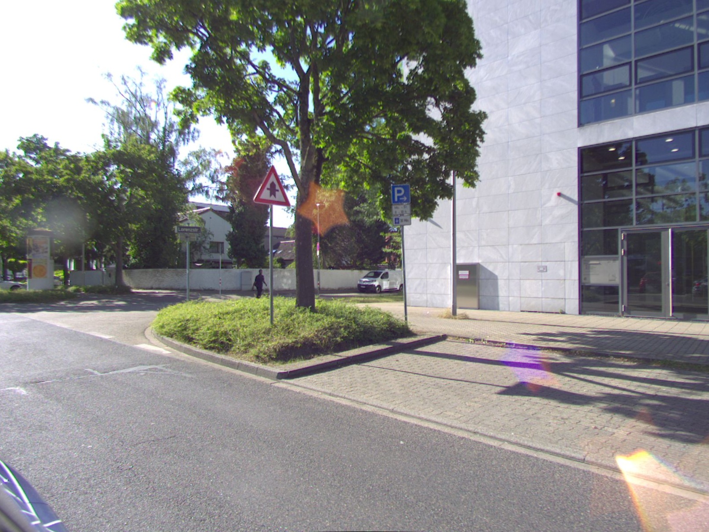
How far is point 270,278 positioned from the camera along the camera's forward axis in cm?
3464

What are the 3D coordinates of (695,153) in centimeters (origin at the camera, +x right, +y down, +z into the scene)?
(934, -299, 1182)

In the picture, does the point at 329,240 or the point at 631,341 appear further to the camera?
the point at 329,240

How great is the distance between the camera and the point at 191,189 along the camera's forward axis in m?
38.2

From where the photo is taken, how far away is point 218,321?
8.96 m

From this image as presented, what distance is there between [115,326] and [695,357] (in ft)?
44.6

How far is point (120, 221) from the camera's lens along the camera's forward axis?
87.0ft

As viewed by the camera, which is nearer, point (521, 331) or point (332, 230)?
point (521, 331)

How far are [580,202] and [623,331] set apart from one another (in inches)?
209

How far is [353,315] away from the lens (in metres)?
9.61

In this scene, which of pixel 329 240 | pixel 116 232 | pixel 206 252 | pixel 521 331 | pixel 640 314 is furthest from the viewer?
pixel 206 252

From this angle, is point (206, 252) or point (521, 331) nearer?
point (521, 331)

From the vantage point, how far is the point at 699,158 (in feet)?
38.7

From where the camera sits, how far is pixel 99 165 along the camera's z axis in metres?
26.8

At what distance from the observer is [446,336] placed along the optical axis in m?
9.49

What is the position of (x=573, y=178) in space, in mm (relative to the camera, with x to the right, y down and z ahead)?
(7052, -2715, 13998)

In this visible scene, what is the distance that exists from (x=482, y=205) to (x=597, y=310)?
17.9ft

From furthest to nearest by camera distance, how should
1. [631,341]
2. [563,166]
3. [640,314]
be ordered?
[563,166], [640,314], [631,341]

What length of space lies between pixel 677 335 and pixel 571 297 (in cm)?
482

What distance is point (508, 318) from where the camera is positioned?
1286 centimetres

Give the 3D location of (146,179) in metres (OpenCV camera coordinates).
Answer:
(-12.52, -5.04, 26.93)

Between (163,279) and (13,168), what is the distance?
11.3m

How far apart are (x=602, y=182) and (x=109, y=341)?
19.8 meters
